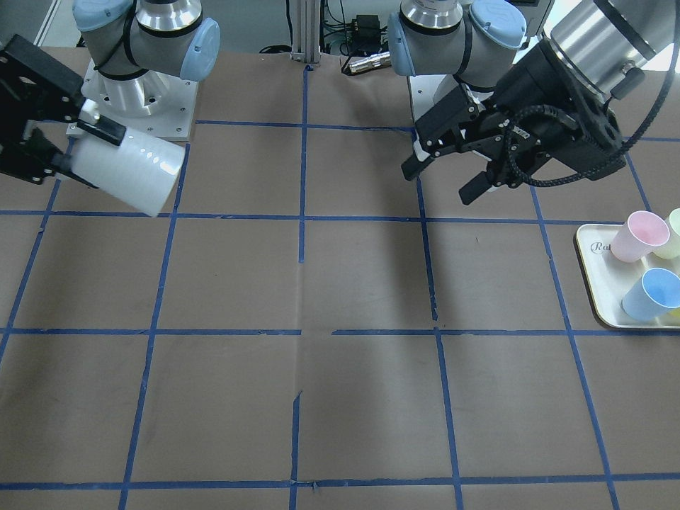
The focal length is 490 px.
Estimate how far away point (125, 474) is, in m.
0.73
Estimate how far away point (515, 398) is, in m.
0.81
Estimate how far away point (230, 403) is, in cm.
78.8
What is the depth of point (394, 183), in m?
1.02
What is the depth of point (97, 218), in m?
0.95
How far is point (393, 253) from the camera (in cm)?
93.9
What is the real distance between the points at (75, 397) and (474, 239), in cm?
75.1
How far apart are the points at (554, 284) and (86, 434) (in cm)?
83.5
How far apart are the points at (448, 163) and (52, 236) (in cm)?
79.6
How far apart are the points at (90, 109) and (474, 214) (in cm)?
74.7
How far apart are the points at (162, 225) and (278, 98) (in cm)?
40.7
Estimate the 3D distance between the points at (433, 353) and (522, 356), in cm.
15.6
